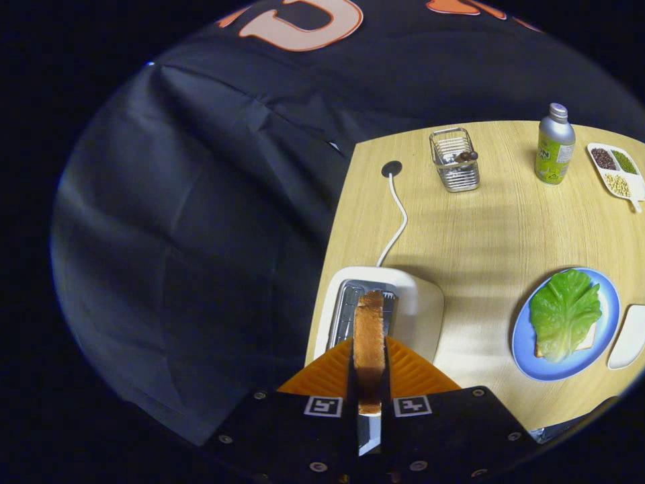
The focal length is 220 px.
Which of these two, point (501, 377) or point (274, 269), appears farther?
point (274, 269)

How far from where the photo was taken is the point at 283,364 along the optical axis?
25.11 inches

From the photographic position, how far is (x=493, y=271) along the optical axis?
0.263 metres

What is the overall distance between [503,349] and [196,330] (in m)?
0.697

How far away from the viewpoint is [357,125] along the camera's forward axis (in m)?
0.721

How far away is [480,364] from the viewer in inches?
8.62

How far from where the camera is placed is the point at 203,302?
0.541m

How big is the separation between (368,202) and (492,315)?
1.231ft

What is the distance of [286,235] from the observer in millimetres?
796

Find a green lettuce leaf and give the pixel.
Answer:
[564, 312]

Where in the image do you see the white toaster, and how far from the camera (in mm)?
[415,306], 195 mm

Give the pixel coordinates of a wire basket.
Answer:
(455, 160)

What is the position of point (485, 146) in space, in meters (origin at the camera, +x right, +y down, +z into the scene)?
(0.329, -0.244, 0.332)

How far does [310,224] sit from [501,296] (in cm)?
74.5

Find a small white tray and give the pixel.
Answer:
(632,335)

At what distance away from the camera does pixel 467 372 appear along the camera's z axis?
0.227 metres

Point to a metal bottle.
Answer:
[554, 145]

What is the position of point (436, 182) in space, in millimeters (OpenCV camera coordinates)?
(226, -144, 392)

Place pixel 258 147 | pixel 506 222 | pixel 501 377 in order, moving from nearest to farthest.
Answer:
pixel 501 377 → pixel 506 222 → pixel 258 147

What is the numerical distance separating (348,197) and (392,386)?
51.5 centimetres

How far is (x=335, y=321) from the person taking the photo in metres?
0.260

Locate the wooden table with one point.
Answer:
(485, 229)

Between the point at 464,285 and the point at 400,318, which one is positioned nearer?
the point at 400,318
